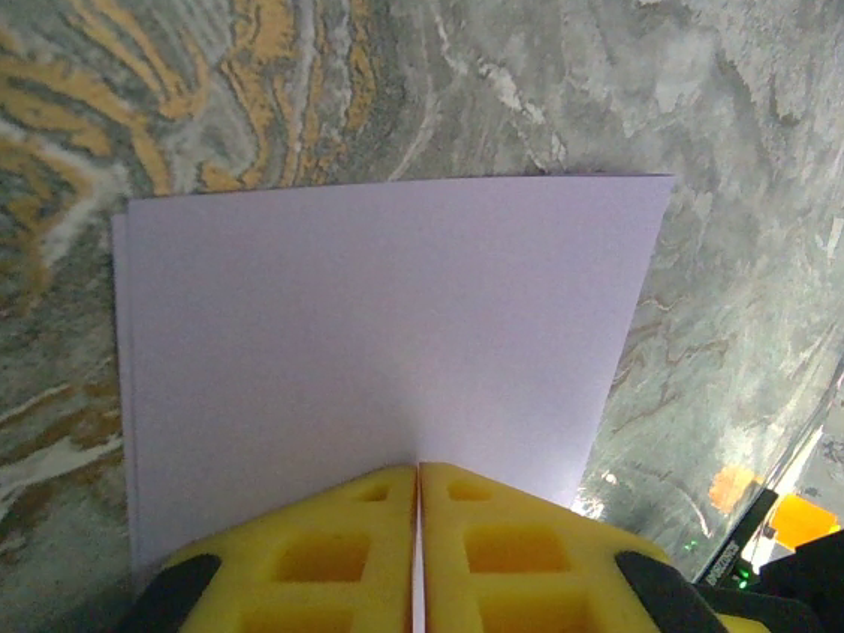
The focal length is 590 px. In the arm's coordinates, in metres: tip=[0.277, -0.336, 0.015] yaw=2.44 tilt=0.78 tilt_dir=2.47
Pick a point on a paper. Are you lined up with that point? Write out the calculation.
Paper: at (316, 337)
Spot straight below the gripper: (409, 492)
Offset right in the picture ≈ -0.015 m
Offset up in the picture ≈ 0.035 m
Picture right, in the arm's axes = (cos(yaw), sin(yaw)) = (cos(2.44), sin(2.44)) = (-0.764, 0.645)
Picture up, in the arm's axes = (-sin(yaw), cos(yaw)) = (-0.645, -0.764)
Move = offset right × picture right + offset up × picture up = -0.015 × (-0.764, 0.645) + 0.035 × (-0.645, -0.764) = (-0.011, -0.036) m
Goal = tip + move = (0.277, -0.336) + (-0.011, -0.036) = (0.266, -0.372) m
Length of the move = √((-0.011)² + (-0.036)²) = 0.038 m
Lined up (within 0.02 m)? 0.038 ≥ 0.02, so no
